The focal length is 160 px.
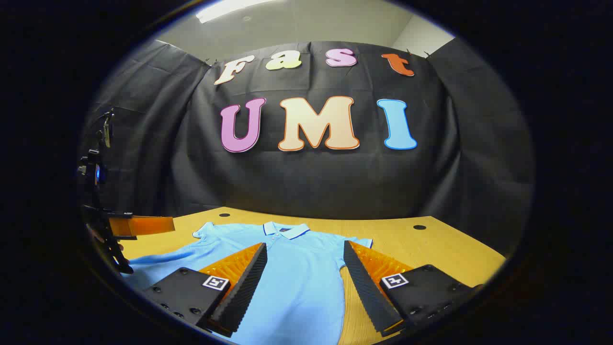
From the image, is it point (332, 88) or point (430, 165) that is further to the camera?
point (332, 88)

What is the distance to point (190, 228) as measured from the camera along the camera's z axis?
1.384 feet

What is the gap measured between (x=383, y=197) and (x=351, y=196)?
0.149 m

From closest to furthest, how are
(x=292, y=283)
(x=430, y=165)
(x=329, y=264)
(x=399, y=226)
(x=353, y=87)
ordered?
(x=292, y=283) < (x=329, y=264) < (x=399, y=226) < (x=430, y=165) < (x=353, y=87)

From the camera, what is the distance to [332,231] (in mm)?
503

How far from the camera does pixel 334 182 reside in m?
0.645

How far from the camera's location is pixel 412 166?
0.575 meters

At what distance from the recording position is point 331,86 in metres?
0.675

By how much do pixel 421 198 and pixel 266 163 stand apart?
767 millimetres

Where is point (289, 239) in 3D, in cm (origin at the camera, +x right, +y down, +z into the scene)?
(-5.5, 21.4, 42.4)

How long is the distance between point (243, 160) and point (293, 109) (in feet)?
1.215

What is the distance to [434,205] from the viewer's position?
21.96 inches

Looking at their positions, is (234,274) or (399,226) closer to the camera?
(234,274)

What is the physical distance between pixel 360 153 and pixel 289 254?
0.519 meters

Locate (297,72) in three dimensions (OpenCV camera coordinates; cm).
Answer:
(-5.6, -69.4, 69.5)

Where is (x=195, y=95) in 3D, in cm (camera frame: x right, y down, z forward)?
(-78.7, -65.0, 70.0)

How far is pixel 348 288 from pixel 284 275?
13.3 centimetres

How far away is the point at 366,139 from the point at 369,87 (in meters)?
0.363

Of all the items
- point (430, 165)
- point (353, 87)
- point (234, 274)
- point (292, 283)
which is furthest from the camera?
point (353, 87)

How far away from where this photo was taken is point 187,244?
29.3 cm

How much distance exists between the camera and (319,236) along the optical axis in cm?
45.9

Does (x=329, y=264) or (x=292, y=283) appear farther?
(x=329, y=264)

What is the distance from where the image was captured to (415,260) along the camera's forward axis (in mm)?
251
